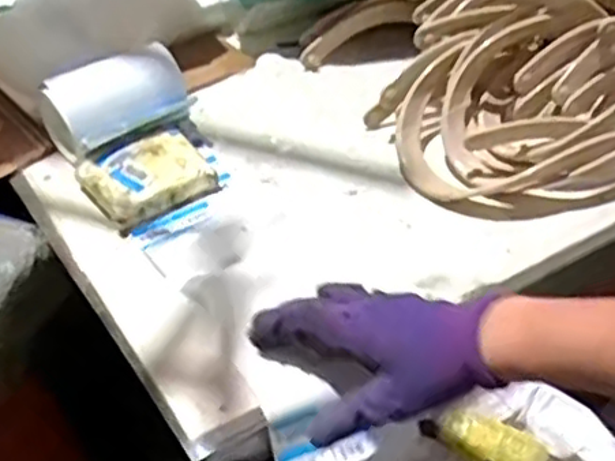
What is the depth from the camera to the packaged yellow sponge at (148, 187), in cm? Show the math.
Edges: (91, 201), (200, 150)
Physical size parallel to the image plane ≈ 10.5 cm
Apparent size = √((200 − 91)² + (201 − 150)²) = 120 px
Focal length ≈ 790 px
Depth = focal length × physical size / apparent size = 790 × 10.5 / 120 = 69.1 cm
